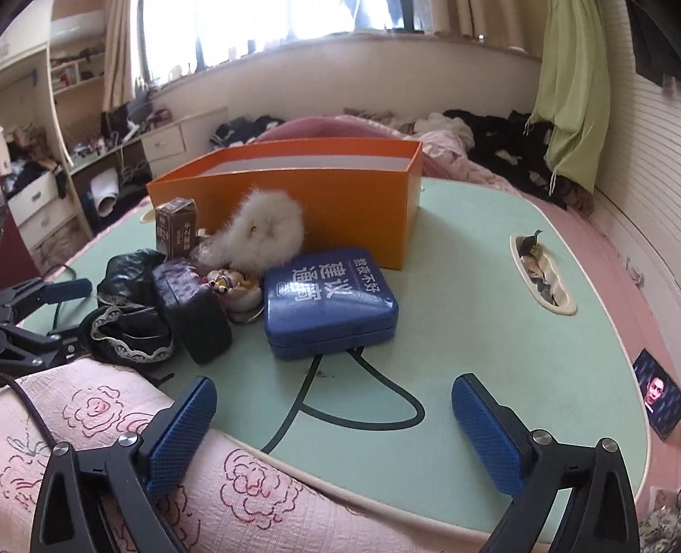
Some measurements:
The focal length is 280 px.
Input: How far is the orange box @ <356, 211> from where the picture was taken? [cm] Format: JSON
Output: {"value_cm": 17.0}
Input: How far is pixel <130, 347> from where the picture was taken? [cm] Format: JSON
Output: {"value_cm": 11.4}
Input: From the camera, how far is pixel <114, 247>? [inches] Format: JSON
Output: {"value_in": 10.8}
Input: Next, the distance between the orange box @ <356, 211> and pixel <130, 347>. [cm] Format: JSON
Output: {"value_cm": 15.2}
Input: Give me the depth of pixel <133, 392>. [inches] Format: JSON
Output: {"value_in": 3.5}
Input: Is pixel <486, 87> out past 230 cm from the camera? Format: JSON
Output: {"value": false}
